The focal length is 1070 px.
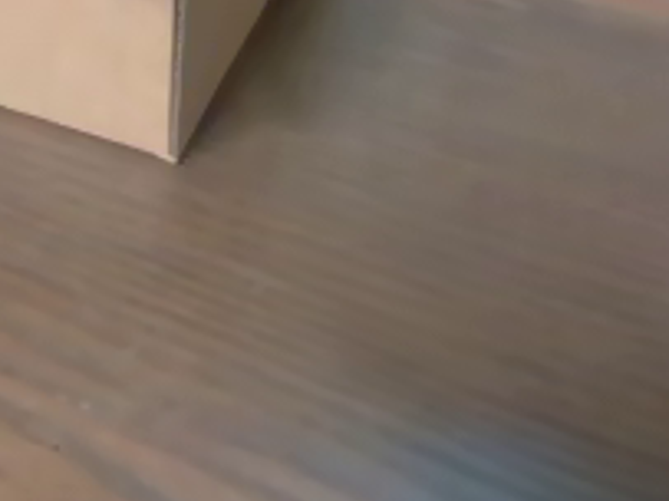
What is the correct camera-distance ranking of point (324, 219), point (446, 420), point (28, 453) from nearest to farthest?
1. point (28, 453)
2. point (446, 420)
3. point (324, 219)

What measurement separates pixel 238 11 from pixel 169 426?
0.350ft

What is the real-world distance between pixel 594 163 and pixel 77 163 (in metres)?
0.12

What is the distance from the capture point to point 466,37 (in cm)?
29.8

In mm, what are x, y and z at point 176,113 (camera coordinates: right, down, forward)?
(-36, -31, 243)

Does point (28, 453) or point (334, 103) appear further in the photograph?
point (334, 103)

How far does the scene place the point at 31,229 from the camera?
0.786ft

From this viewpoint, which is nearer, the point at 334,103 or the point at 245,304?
the point at 245,304

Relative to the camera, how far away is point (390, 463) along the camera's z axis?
218 mm

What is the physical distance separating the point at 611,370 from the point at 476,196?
0.05 metres

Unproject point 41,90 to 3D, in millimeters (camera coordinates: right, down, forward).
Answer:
(-68, -38, 248)

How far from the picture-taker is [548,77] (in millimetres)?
293

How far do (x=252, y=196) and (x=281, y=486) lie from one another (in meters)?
0.07

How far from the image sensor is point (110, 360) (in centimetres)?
22.2

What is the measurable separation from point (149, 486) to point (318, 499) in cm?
3.3

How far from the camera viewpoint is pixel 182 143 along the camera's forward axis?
25.4cm

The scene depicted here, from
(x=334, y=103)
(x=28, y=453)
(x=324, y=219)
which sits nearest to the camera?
(x=28, y=453)

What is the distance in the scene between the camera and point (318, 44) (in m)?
0.29

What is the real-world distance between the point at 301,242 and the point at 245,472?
60 millimetres

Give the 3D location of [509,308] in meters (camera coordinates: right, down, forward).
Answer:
(0.036, 0.013, 0.246)

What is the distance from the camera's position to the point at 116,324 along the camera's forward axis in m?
0.23

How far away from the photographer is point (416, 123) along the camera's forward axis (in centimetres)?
27.7
